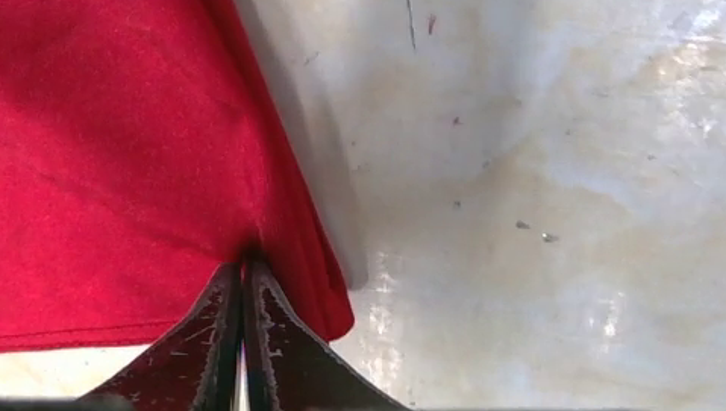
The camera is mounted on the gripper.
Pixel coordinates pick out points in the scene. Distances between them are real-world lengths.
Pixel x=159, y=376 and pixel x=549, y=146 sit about 3.1 inches from each other.
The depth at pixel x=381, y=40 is 4.6 inches.
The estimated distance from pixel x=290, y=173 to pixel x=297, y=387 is 2.4 inches.
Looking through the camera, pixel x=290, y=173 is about 5.2 inches away.
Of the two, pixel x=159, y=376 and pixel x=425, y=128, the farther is pixel x=425, y=128.
